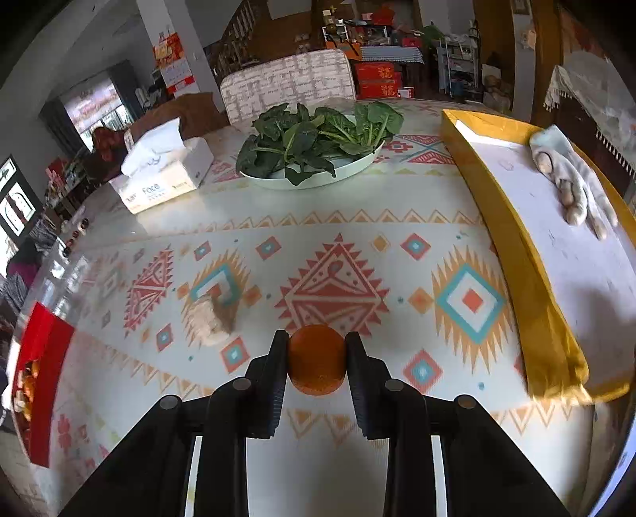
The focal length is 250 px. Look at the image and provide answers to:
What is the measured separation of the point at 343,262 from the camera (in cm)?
16.9

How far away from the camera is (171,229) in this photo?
25.2cm

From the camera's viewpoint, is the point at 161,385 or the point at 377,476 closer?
the point at 377,476

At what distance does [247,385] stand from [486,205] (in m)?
0.197

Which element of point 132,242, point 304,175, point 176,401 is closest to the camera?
point 176,401

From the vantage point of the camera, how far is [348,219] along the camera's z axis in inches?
7.60

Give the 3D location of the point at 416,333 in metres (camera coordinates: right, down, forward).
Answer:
(0.058, 0.034, 0.128)

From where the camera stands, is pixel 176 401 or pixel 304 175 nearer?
pixel 176 401

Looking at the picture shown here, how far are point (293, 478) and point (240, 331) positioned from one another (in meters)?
0.099

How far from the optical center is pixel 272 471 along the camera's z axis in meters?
0.098

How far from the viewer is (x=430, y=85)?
239.4cm

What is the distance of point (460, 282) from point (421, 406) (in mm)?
102

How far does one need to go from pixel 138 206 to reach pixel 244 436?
1.239ft

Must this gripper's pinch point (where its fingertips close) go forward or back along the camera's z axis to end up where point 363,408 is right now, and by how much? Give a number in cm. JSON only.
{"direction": "back", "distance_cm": 5.7}

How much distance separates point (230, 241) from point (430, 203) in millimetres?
179

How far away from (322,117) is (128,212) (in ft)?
1.216

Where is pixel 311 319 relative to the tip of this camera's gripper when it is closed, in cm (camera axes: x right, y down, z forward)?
(-0.3, -0.9, 1.9)

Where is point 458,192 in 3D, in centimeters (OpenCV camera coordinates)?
(13.3, -7.6, 18.8)

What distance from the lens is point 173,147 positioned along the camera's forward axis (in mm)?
265

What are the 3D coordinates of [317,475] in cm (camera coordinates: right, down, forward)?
(0.2, 10.2, 9.3)

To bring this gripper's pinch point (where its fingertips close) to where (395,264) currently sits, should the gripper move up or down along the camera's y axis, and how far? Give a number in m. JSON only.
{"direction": "up", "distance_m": 0.044}

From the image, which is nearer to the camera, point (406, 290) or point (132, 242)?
point (406, 290)

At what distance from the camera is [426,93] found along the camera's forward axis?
7.661ft

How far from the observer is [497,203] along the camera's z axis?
12.7cm

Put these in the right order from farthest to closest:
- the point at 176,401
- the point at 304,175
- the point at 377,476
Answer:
1. the point at 304,175
2. the point at 377,476
3. the point at 176,401

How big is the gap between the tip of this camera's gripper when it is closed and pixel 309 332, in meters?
0.022

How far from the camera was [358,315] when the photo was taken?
0.144 meters
